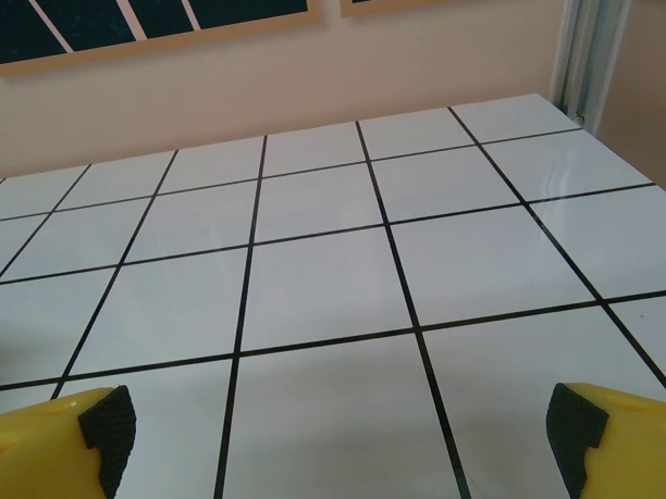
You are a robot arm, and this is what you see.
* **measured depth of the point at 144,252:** 32.6 centimeters
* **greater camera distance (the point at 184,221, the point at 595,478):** the point at 184,221
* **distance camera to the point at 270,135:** 46.9 centimeters
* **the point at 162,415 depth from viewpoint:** 21.3 centimeters
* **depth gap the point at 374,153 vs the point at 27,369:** 15.2 centimeters
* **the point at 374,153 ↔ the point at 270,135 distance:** 13.1 centimeters
